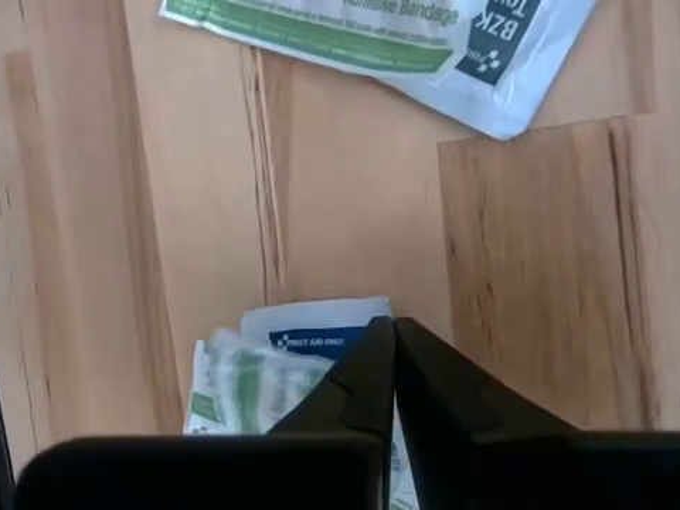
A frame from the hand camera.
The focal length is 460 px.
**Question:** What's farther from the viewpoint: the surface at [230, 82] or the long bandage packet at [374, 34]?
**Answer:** the surface at [230, 82]

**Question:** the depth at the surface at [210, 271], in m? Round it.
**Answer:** 0.14 metres

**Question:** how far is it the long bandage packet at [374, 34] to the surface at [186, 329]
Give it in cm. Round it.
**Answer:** 10 centimetres

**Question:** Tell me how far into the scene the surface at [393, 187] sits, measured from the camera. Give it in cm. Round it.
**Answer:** 11 centimetres

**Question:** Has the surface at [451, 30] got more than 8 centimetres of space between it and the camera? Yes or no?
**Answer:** yes

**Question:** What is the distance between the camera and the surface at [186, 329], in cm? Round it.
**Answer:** 14 centimetres

